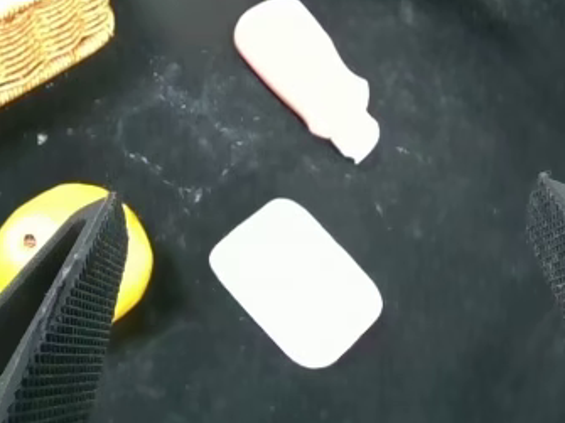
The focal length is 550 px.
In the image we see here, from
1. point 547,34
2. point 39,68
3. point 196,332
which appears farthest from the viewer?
point 547,34

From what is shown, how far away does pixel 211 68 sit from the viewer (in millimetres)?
351

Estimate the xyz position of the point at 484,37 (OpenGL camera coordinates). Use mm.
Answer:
(160, 137, -431)

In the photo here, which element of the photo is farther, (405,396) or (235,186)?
(235,186)

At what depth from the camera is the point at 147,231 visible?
295 mm

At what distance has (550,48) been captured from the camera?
446 millimetres

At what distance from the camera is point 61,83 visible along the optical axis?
319mm

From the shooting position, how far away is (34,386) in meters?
0.078

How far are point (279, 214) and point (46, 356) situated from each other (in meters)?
0.229

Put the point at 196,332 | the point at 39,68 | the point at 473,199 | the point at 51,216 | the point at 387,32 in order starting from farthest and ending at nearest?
the point at 387,32 → the point at 473,199 → the point at 39,68 → the point at 196,332 → the point at 51,216

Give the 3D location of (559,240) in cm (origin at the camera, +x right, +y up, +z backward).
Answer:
(5.4, -0.6, -10.6)

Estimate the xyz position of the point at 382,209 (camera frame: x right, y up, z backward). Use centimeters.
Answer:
(6.2, 0.1, -33.9)

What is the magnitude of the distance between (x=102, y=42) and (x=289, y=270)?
182 millimetres

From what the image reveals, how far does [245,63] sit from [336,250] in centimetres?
14.1

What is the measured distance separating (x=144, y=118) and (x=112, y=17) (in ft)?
0.220

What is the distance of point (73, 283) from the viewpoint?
0.304 ft

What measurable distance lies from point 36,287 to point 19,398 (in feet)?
0.075

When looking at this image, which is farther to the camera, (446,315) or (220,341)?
(446,315)

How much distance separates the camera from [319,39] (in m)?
0.353

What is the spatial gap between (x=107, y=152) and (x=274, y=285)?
0.397 ft

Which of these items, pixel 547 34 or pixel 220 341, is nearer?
pixel 220 341

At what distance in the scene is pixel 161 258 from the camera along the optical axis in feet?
0.954

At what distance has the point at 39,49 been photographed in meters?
0.296
